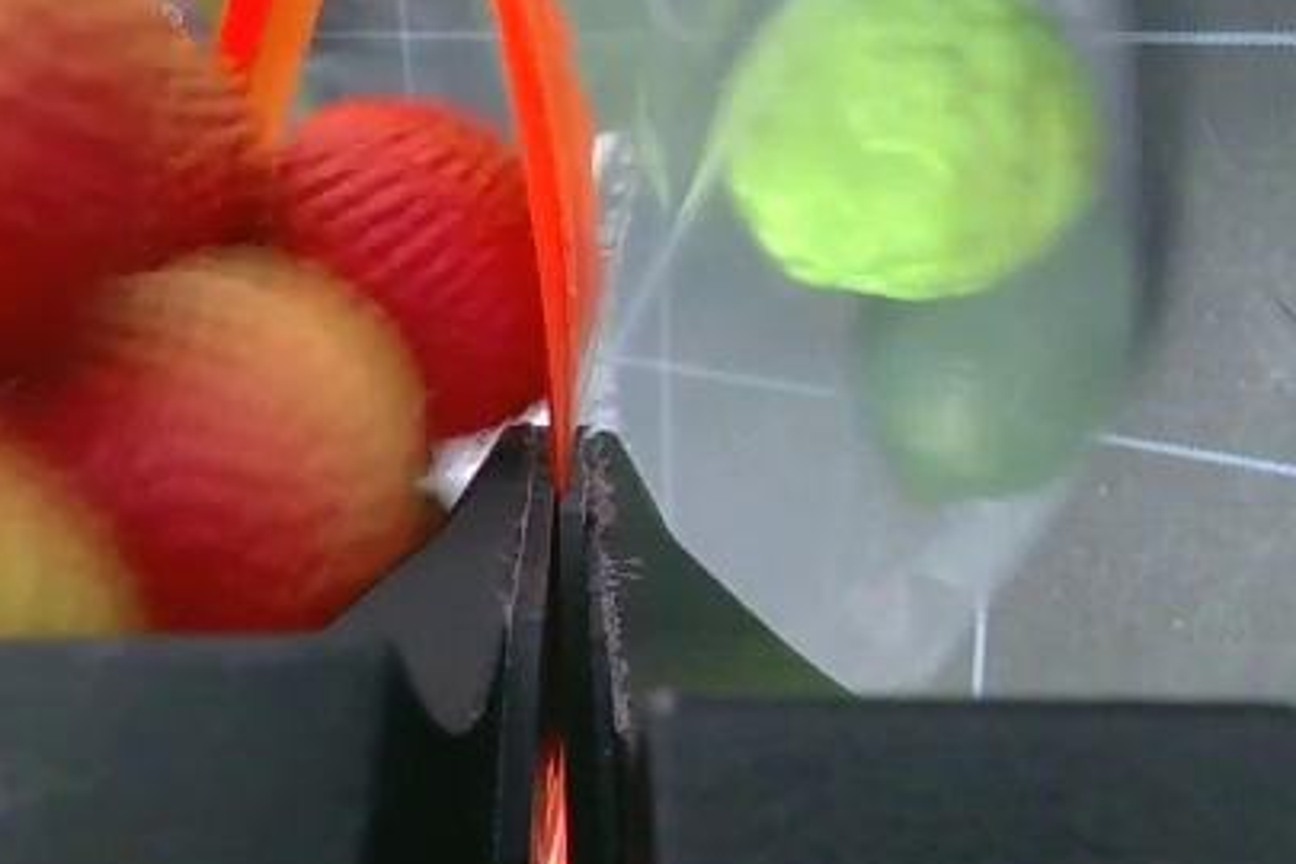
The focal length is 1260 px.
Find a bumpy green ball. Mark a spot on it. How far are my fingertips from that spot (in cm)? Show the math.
Where the fingertips would meet: at (560, 448), depth ≈ 14.9 cm
Bumpy green ball: at (980, 161), depth ≈ 31.1 cm
Forward = object depth - fingertip depth = 31.1 - 14.9 = 16.2 cm
Right of the fingertips ≈ 10.1 cm
Down from the fingertips ≈ -5.1 cm
Total distance = sqrt(forward^2 + right^2 + down^2) = sqrt(16.2^2 + 10.1^2 + (-5.1)^2) = 19.8 cm
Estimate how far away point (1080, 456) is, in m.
0.346
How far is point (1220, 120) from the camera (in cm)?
30.5
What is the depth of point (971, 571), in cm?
37.3
